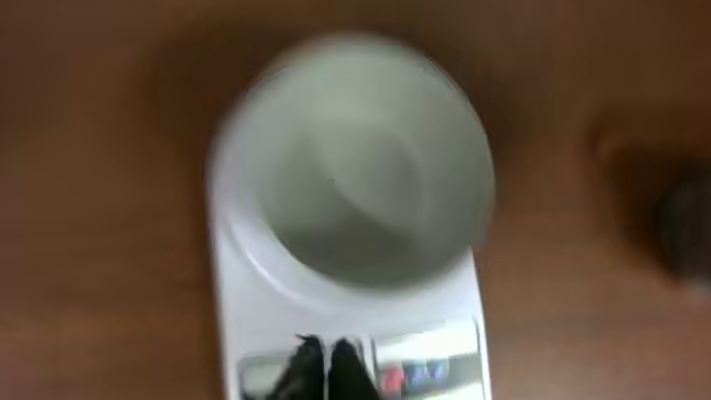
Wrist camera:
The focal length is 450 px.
### How much distance separates the camera from point (679, 175)?
a: 10 cm
b: 20 cm
c: 39 cm
c

### How much distance separates the camera from point (127, 172)?
a: 15 cm
b: 25 cm
b

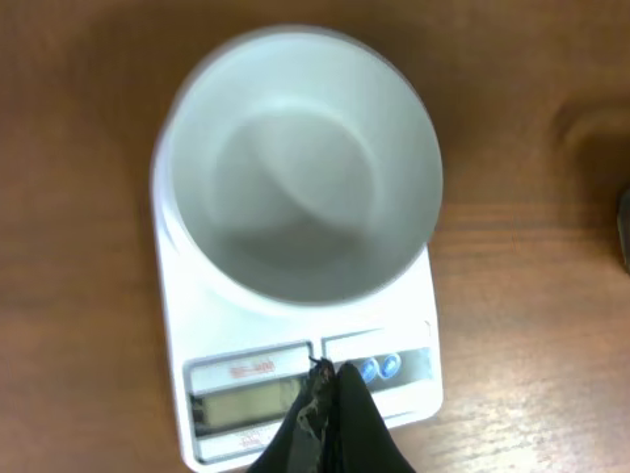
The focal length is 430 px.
### How much distance separates the camera from point (269, 318)?
a: 3 cm
b: 23 cm
c: 12 cm
d: 6 cm
b

### How much distance separates the camera from point (416, 146)?
a: 30 cm
b: 46 cm
c: 13 cm
d: 20 cm
d

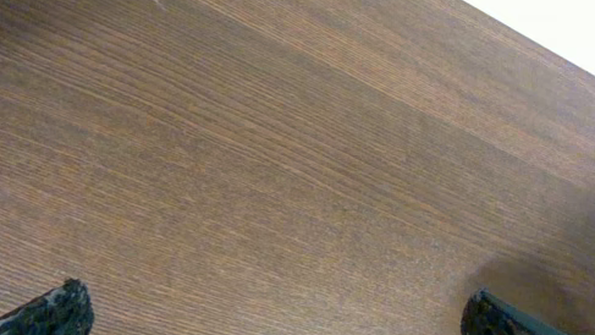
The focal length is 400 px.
### How much distance separates the camera from point (534, 250)?
a: 56 cm
b: 86 cm
c: 24 cm
d: 36 cm
d

### How much distance separates the camera from point (536, 306)?
a: 85 cm
b: 35 cm
c: 54 cm
b

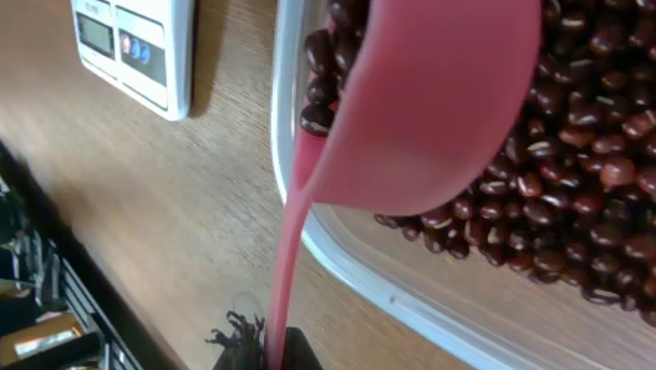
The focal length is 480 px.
### How much distance separates the camera from point (77, 78)?
a: 43 cm
b: 84 cm
a

### How much distance separates the camera from point (333, 53)?
a: 8 cm
b: 11 cm
b

